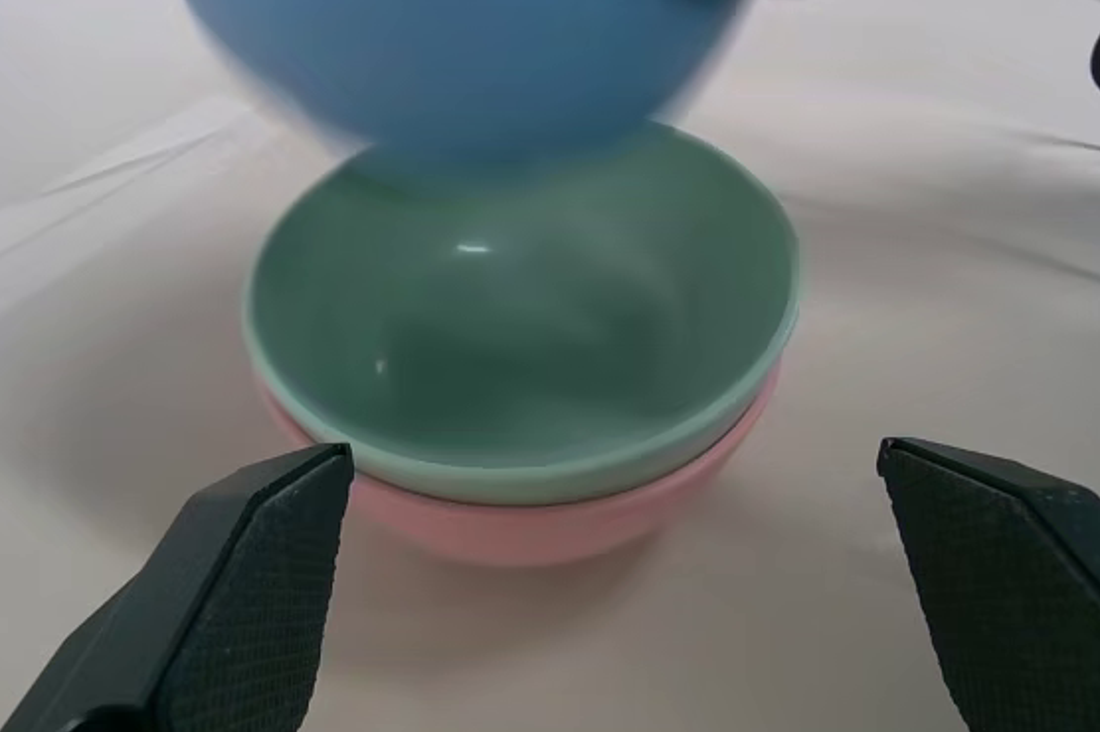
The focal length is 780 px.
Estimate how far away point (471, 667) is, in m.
0.186
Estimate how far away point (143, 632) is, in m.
0.061
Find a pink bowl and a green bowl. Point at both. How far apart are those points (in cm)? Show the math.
Pink bowl: at (487, 535), depth ≈ 17.1 cm
Green bowl: at (552, 337), depth ≈ 25.2 cm
Offset across the image ≈ 5.2 cm
Depth offset = 25.2 - 17.1 = 8.1 cm
Straight-line distance = sqrt(offset across the image^2 + depth offset^2) = sqrt(5.2^2 + 8.1^2) = 9.6 cm
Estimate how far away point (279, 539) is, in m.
0.076
